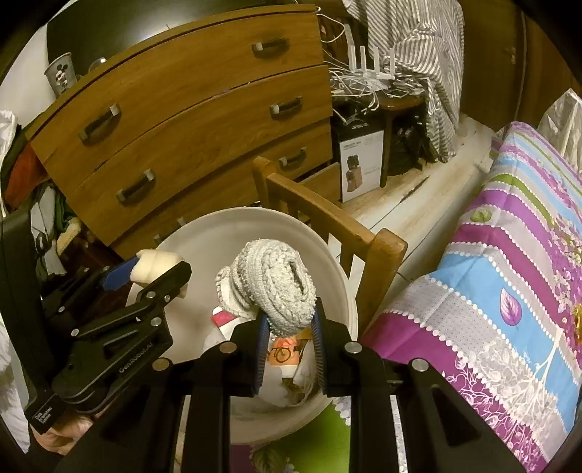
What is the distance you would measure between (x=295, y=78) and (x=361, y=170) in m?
0.497

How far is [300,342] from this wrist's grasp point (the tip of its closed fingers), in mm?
203

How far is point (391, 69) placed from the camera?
0.709m

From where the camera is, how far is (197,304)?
0.320m

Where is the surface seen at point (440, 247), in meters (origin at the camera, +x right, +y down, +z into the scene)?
(0.621, -0.002, 0.776)

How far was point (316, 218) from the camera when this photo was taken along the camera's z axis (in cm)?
27.6

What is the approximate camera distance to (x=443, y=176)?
98.9cm

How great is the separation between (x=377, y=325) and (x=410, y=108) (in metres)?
0.978

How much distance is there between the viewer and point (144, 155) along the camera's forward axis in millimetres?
393

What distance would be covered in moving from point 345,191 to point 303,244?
0.752m

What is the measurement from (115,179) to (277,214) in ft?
1.388

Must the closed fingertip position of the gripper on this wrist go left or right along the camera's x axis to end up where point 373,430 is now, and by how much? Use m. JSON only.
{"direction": "right", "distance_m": 0.020}

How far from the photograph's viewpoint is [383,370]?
0.062m

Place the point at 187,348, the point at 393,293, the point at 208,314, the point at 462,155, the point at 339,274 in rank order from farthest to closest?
the point at 462,155 → the point at 393,293 → the point at 208,314 → the point at 187,348 → the point at 339,274

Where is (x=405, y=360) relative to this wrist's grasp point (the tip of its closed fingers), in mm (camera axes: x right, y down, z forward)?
(101, 64, 33)

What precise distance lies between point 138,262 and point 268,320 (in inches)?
5.37

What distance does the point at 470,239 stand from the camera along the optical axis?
0.226 metres

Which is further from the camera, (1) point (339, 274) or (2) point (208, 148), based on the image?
(2) point (208, 148)

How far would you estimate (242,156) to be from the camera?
0.571m

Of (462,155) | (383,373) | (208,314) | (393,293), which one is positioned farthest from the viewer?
(462,155)

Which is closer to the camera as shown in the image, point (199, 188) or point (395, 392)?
point (395, 392)

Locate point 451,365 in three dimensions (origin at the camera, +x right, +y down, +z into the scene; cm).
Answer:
(14.7, 10.7, 14.2)

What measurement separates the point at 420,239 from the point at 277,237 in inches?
30.60

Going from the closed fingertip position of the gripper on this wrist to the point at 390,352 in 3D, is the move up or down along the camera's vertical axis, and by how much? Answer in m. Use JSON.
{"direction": "down", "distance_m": 0.060}

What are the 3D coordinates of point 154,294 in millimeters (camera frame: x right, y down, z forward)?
(-87, 30, 123)

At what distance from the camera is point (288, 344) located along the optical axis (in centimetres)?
30.4

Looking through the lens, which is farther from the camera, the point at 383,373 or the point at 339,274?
the point at 339,274
